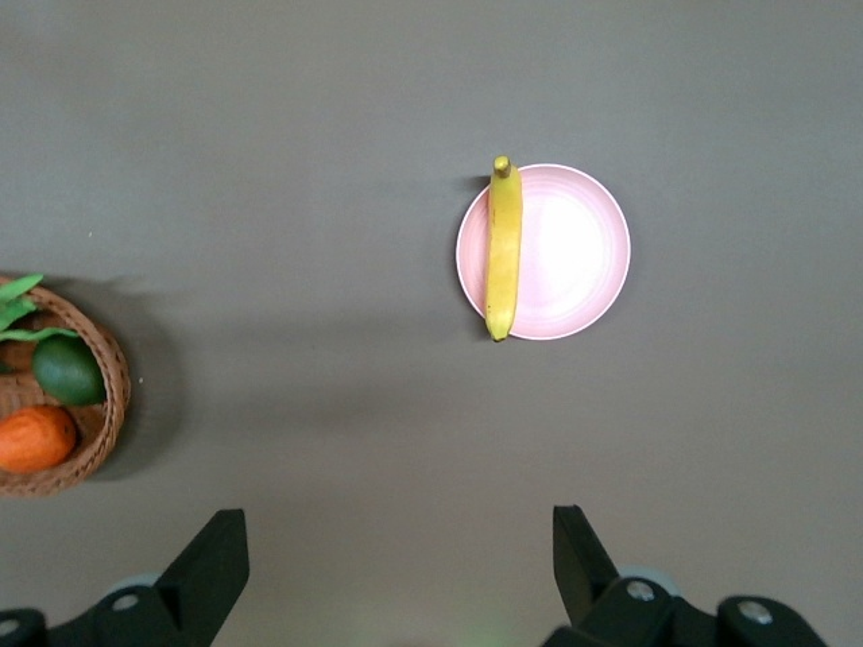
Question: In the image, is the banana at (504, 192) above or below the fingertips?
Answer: above

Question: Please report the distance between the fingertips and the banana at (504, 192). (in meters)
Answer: 0.427 metres

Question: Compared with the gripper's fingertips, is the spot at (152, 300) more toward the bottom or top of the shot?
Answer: top

